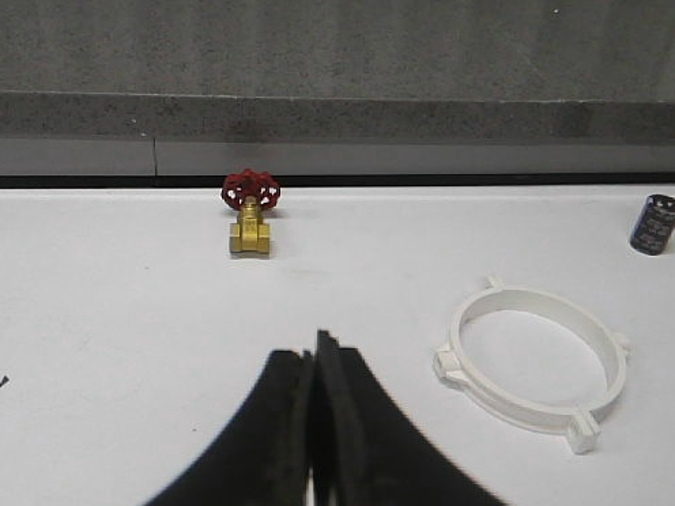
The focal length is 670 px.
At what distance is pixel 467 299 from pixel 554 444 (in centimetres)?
12.2

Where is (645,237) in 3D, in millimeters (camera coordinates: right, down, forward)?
(266, -14, 593)

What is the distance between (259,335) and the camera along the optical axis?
19.29 inches

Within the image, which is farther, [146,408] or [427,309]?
[427,309]

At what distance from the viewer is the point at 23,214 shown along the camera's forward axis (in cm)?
57.8

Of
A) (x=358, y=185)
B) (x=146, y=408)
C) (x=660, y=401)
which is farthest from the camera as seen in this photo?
(x=358, y=185)

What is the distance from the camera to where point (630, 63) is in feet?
2.28

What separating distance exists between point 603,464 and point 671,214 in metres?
0.24

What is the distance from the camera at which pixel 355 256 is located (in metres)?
0.57

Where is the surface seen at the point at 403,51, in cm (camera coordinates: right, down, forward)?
(6.5, -19.9, 65.9)

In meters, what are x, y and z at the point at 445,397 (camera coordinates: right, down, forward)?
(0.073, 0.098, 0.460)

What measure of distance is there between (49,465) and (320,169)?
1.194 feet

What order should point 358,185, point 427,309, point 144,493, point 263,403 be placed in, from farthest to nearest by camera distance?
point 358,185 > point 427,309 > point 144,493 > point 263,403

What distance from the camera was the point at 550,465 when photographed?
42.5 cm

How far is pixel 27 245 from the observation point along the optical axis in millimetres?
545

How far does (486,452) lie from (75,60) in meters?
0.48

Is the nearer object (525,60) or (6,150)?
(6,150)

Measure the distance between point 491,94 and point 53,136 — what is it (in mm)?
397

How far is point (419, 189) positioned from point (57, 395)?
15.01 inches

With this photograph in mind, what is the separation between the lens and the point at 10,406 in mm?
422

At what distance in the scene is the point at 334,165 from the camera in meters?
0.65

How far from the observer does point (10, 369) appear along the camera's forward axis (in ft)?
1.46
